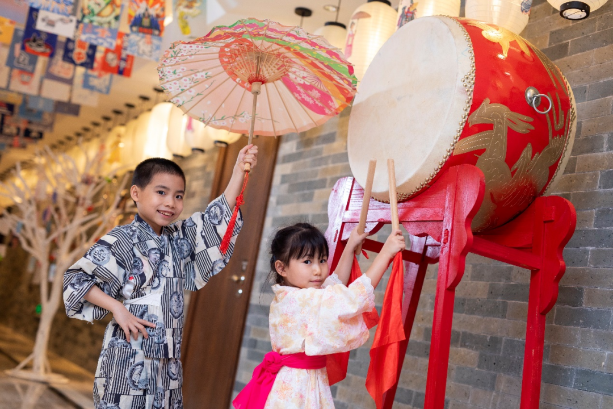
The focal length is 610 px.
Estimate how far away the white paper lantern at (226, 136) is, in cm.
418.0
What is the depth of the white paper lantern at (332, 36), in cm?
334.8
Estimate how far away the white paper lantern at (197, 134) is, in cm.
444.5
